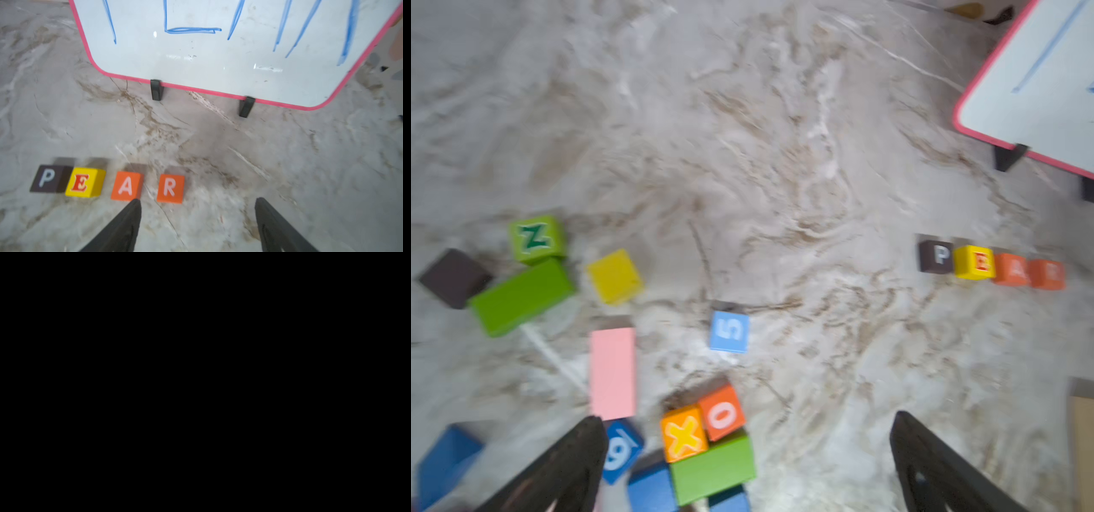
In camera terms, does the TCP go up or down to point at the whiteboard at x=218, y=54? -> Up.
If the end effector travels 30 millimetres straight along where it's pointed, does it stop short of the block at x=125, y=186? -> Yes.
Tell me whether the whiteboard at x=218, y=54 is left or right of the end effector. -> Right.
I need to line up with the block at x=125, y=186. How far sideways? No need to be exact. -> Left by 88 millimetres.
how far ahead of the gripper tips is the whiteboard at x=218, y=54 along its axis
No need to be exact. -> 137 millimetres.
